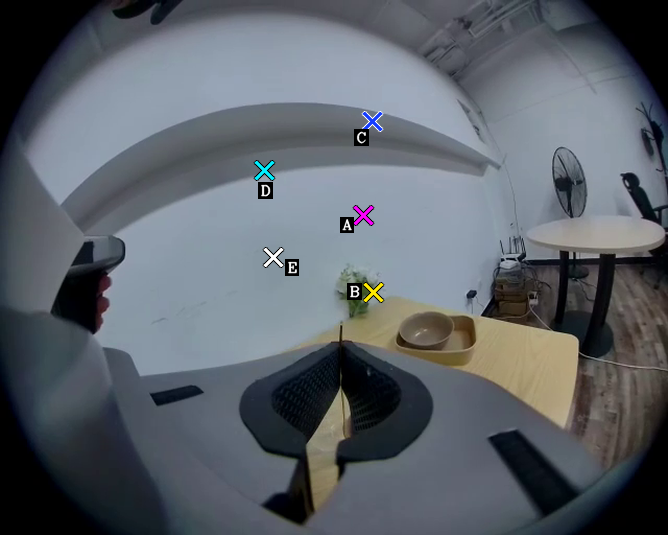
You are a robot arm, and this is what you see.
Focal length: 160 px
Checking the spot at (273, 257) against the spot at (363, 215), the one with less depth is the spot at (273, 257).
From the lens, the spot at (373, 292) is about 60.4 centimeters away.
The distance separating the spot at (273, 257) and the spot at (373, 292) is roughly 39.2 centimeters.
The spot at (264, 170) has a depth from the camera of 45.2 centimeters.
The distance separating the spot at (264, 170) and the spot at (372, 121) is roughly 46.5 centimeters.
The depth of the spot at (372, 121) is 48.9 centimeters.
